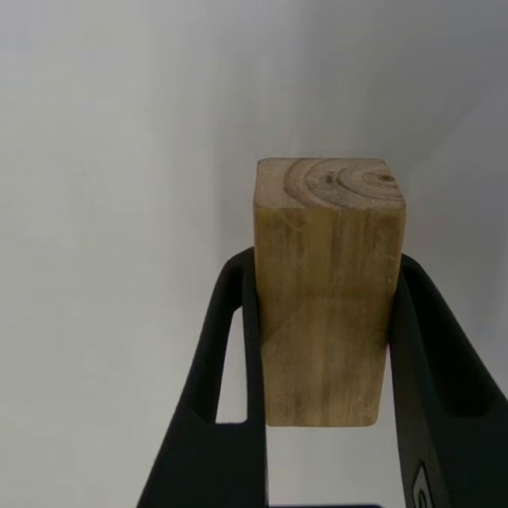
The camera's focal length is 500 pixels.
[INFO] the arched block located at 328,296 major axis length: 6.2 centimeters
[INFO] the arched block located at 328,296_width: 2.7 centimeters
